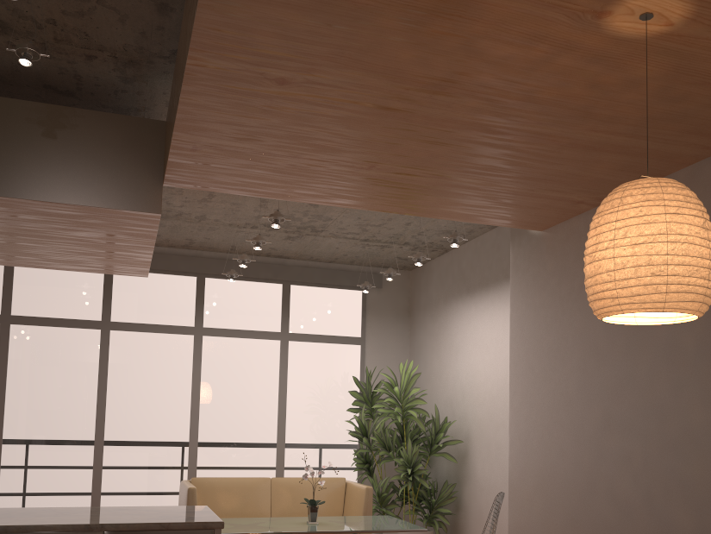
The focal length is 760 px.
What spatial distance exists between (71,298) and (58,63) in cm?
456

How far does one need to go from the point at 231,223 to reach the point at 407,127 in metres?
4.48

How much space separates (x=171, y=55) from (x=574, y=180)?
2340mm

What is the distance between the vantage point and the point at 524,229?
17.6 feet

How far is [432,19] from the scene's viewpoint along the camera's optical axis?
8.97ft

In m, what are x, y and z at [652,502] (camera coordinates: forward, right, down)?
(3.96, 1.61, 1.27)

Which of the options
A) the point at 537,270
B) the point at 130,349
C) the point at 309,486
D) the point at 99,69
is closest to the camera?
the point at 99,69

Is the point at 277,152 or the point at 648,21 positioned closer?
the point at 648,21

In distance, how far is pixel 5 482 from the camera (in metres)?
8.03

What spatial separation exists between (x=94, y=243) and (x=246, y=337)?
3.78 m

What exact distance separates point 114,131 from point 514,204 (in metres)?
2.46

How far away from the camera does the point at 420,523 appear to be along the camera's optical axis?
8.77 meters

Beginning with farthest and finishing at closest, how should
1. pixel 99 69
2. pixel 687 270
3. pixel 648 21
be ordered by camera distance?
pixel 99 69 > pixel 648 21 > pixel 687 270

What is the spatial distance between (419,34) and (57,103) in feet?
10.2

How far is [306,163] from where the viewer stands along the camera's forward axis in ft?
13.8

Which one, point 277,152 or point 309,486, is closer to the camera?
point 277,152

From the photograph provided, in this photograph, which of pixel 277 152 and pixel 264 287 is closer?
pixel 277 152

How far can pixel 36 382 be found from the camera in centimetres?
831

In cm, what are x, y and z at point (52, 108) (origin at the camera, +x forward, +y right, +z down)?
(459, -174, -90)

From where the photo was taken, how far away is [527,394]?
17.5 feet

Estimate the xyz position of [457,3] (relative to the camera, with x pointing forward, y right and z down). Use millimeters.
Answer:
(2625, 339, -865)

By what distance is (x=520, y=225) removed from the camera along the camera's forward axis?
17.3 ft

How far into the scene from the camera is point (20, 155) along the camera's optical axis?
4.48 metres
